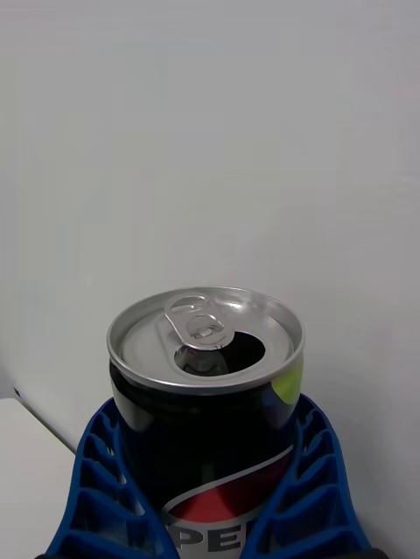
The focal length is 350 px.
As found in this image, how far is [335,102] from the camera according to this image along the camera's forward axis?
13.6cm

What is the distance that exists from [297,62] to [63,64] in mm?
182

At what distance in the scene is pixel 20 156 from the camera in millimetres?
328

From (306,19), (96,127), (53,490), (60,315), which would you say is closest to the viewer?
(306,19)

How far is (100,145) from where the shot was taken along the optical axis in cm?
24.3

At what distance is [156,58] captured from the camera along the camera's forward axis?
0.186m

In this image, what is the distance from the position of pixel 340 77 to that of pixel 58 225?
0.898 feet

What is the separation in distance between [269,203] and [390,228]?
5.7 centimetres

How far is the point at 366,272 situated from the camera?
15.1cm

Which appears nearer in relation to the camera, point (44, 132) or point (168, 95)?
point (168, 95)

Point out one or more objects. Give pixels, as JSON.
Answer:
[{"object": "can", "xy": [206, 384]}]

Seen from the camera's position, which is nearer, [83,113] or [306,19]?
[306,19]

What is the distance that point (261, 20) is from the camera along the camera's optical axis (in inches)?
5.69

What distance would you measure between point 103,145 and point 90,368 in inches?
9.93

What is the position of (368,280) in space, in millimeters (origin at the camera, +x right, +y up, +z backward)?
(72, 1, -151)

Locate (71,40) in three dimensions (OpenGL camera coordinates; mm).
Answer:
(-90, 162, -227)

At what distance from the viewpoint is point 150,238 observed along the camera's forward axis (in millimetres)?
240

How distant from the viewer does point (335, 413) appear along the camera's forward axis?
0.188 metres
